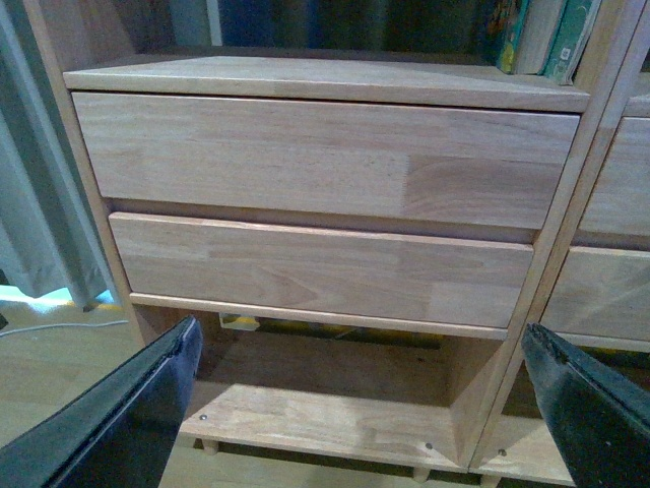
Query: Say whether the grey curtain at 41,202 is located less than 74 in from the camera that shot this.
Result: Yes.
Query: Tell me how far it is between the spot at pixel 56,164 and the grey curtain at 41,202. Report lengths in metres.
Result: About 0.112 m.
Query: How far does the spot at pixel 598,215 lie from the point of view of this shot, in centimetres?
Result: About 45.0 cm.
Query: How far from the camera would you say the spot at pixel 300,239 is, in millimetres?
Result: About 515 mm.
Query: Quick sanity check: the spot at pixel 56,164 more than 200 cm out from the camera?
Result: No.
